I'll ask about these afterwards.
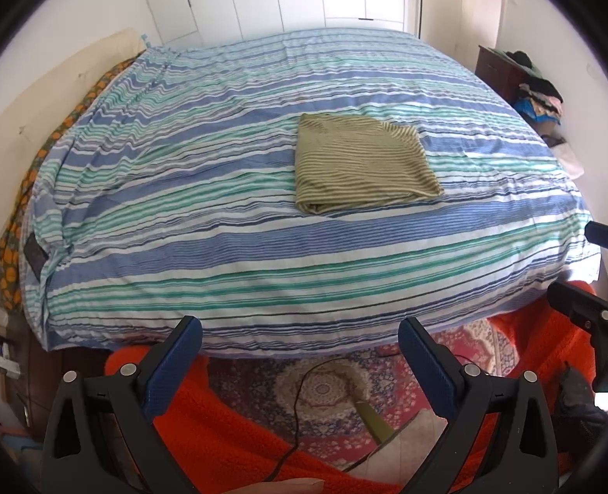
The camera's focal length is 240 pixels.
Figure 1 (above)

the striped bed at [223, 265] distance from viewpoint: 331 mm
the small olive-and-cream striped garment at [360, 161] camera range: 390 mm
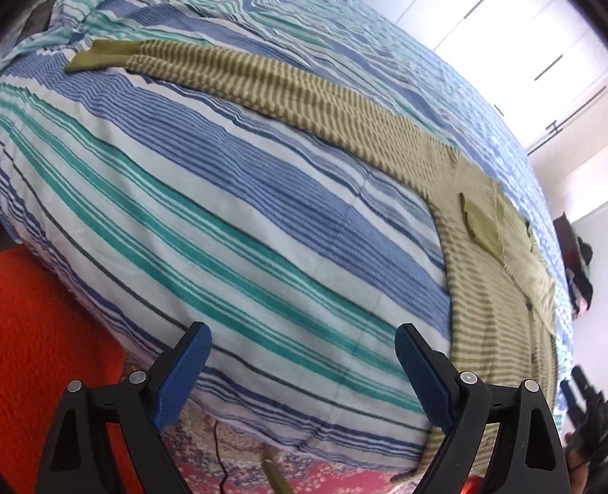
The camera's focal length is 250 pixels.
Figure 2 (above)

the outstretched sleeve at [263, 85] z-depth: 204 mm
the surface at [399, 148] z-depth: 257 mm
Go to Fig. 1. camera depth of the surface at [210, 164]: 465 mm
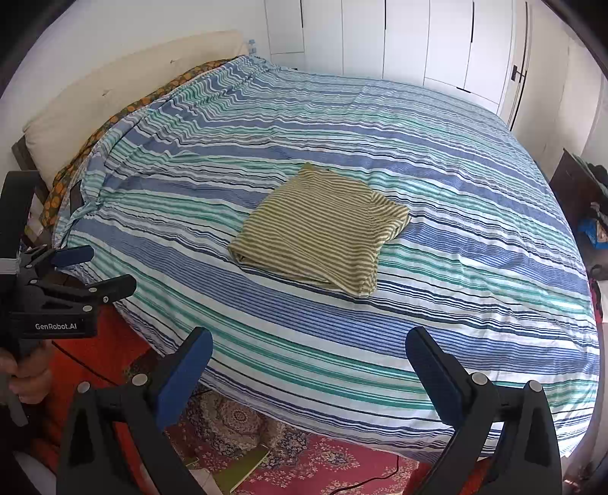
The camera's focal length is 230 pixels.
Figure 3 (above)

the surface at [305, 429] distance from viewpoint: 233 mm
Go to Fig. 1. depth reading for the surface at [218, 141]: 506 mm
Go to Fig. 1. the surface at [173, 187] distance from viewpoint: 443 mm
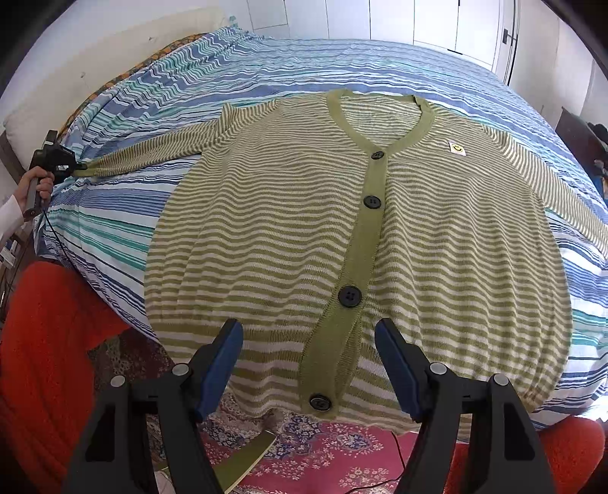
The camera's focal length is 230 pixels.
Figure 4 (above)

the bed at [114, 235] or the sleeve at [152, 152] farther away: The sleeve
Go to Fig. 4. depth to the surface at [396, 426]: 138 mm
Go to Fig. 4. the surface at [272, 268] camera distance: 167 mm
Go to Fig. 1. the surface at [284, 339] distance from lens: 301 mm
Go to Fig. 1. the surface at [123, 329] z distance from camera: 305 mm
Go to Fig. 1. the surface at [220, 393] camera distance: 645 mm
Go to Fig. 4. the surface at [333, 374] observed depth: 136 mm
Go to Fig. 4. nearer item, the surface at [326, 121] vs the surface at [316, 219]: The surface at [316, 219]
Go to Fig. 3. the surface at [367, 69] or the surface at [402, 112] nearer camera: The surface at [402, 112]
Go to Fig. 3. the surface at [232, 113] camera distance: 806 mm
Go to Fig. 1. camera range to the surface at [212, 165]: 461 mm
